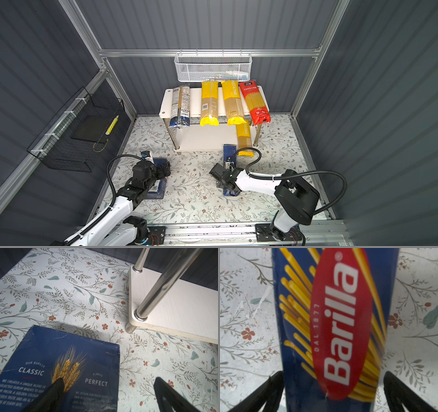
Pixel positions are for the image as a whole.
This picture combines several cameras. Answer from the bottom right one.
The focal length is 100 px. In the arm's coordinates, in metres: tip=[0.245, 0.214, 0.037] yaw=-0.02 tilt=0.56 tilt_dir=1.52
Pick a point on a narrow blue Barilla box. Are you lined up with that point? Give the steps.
Narrow blue Barilla box: pixel (336, 309)
Spot straight below the gripper: (333, 376)
Offset right in the image ~ 0.001 m
Offset up in the image ~ 0.052 m
Image right, in the arm's axes = (cos(yaw), sin(yaw)) = (cos(-0.02), sin(-0.02)) = (1.000, -0.020)
Image up, in the arm's axes = (-sin(yaw), cos(yaw)) = (0.020, 1.000)
Move = offset right * image right + offset up * image up = 0.001 * (1.000, -0.020) + 0.052 * (0.020, 1.000) = (0.002, 0.052) m
Goal = tip + move = (0.245, 0.214) + (0.002, 0.052) = (0.247, 0.266) m
Length of the move = sqrt(0.002**2 + 0.052**2) = 0.052 m
Lined up (within 0.02 m)? 0.052 >= 0.02, so no
